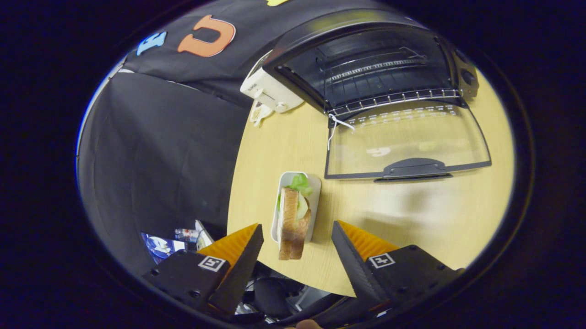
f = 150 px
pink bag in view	No.
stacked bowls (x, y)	No stacked bowls in this image.
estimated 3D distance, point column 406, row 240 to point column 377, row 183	0.118 metres.
